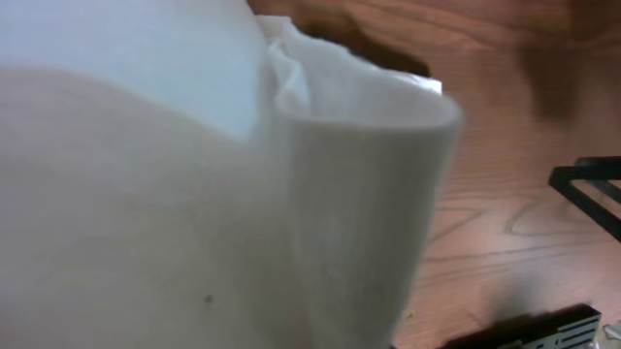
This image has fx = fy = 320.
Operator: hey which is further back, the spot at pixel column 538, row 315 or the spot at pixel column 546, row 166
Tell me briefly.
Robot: The spot at pixel column 538, row 315 is the more distant one.
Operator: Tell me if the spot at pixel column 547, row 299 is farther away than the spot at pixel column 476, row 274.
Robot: yep
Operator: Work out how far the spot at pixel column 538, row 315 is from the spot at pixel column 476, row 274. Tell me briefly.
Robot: That's roughly 172 millimeters.
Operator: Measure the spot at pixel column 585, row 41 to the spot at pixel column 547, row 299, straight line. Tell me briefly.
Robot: I'd say 363 millimeters.
